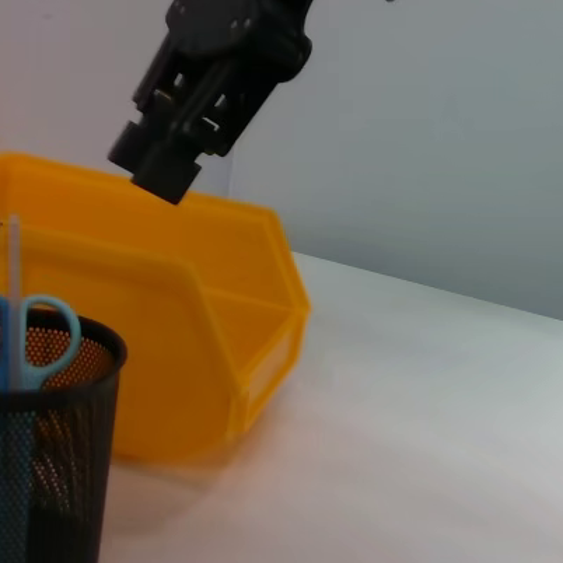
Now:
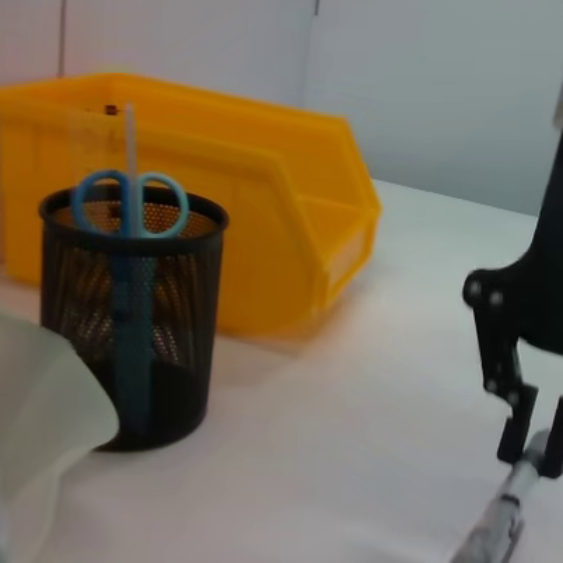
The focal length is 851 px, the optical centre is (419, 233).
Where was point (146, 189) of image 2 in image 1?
[31, 314]
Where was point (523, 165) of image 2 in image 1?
[461, 240]
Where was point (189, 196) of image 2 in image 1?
[82, 321]
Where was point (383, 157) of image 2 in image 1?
[314, 229]
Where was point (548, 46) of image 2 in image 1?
[487, 119]
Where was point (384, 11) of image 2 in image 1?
[318, 79]
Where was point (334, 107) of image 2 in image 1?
[263, 175]
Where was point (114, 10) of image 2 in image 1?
[14, 85]
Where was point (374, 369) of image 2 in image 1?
[298, 502]
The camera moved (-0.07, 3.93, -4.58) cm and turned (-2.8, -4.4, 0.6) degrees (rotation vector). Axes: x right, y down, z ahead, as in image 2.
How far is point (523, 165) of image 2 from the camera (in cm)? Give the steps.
Same point in image 1: (461, 240)
Lens distortion: small
Corrected for the turn = (461, 240) rotated by (2.8, 4.4, -0.6) degrees = (527, 197)
Disparity in y = 197 - 165 = 32 px
Pixels from centre = 197 - 233 = -36 px
Depth = (focal length × move down - pixels from centre × move ahead) / disparity = (851 × 3.93 - (-36) × (-4.58)) / 32 = (3344.43 - 164.88) / 32 = 3179.55 / 32 = 99.4 cm
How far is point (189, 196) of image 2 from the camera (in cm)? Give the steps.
Same point in image 1: (82, 321)
Lens distortion: small
Corrected for the turn = (82, 321) rotated by (2.8, 4.4, -0.6) degrees = (157, 280)
Disparity in y = 280 - 196 = 84 px
Pixels from centre = 280 - 233 = 47 px
Depth = (focal length × move down - pixels from centre × move ahead) / disparity = (851 × 3.93 - 47 × (-4.58)) / 84 = (3344.43 - (-215.26)) / 84 = 3559.69 / 84 = 42.4 cm
